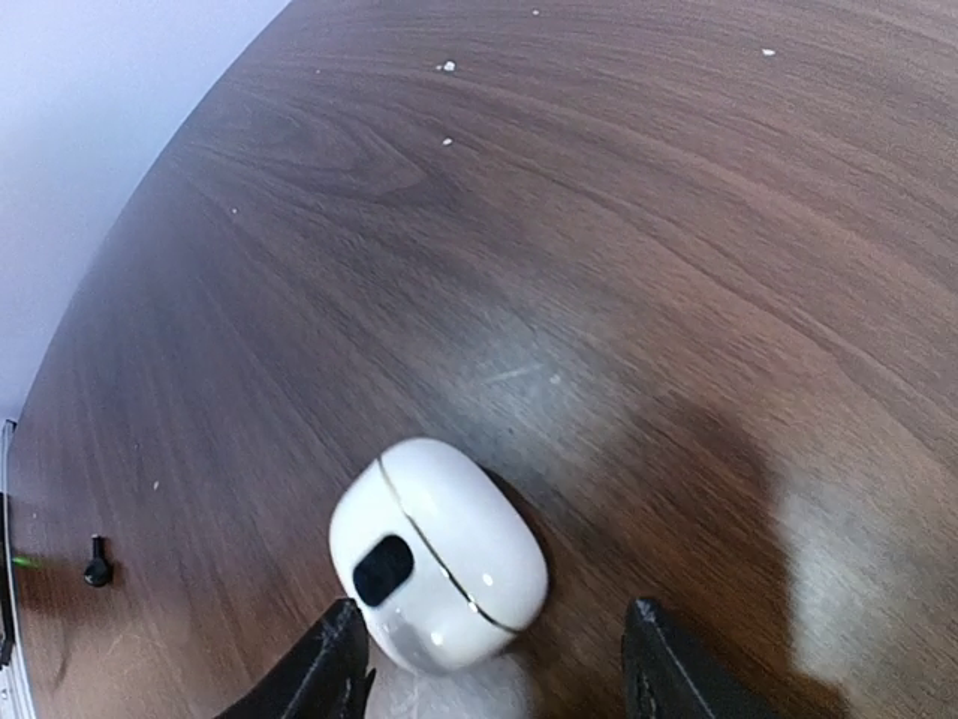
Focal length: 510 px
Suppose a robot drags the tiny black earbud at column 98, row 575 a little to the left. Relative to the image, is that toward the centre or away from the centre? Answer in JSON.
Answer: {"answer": "away from the centre"}
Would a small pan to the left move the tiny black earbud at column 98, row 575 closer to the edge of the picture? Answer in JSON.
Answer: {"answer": "no"}
